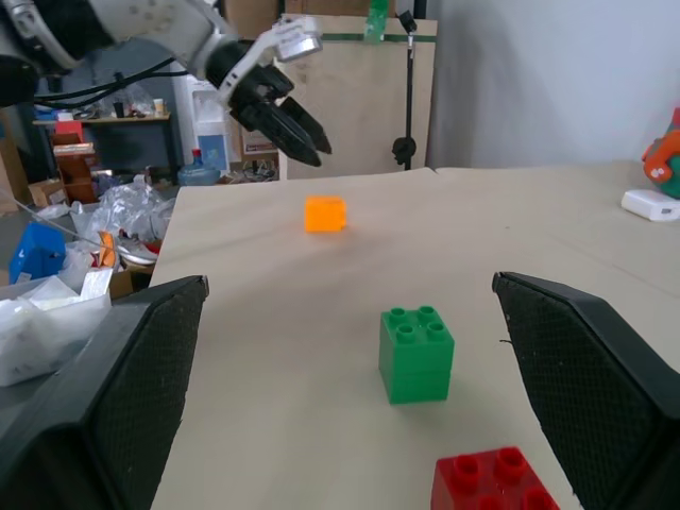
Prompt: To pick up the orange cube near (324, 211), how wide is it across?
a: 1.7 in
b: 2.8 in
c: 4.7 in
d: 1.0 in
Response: a: 1.7 in

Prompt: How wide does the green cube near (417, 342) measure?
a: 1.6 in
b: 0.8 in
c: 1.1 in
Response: a: 1.6 in

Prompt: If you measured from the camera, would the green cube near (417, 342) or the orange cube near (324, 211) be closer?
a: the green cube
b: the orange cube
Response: a: the green cube

